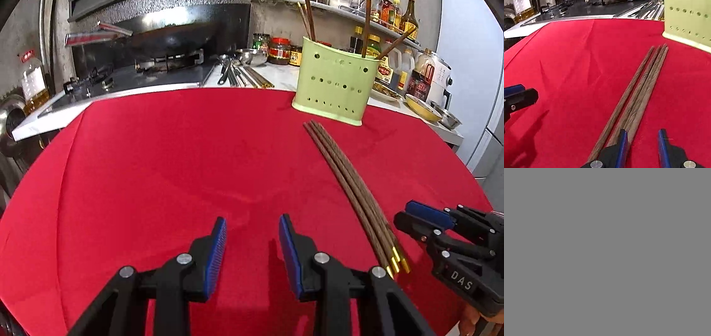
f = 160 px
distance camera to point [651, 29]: 346 mm
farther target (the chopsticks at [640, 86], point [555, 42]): point [555, 42]
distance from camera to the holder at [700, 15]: 219 mm
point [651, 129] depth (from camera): 148 mm
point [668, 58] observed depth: 240 mm
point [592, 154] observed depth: 137 mm
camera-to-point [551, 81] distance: 252 mm
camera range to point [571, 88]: 227 mm
